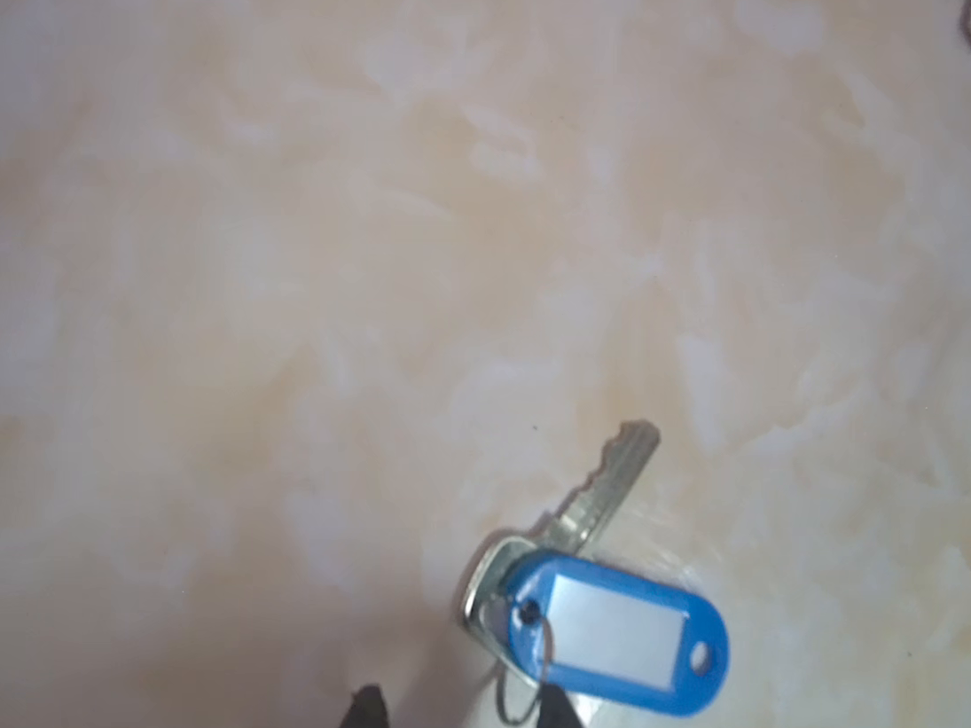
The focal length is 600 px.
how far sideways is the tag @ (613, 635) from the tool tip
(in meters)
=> right 0.03
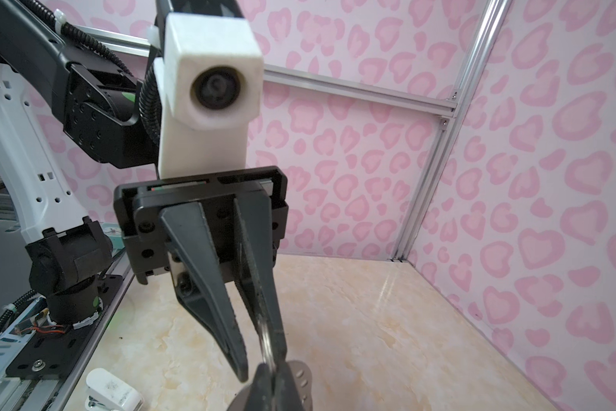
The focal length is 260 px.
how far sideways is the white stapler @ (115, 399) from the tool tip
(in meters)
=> left 0.17
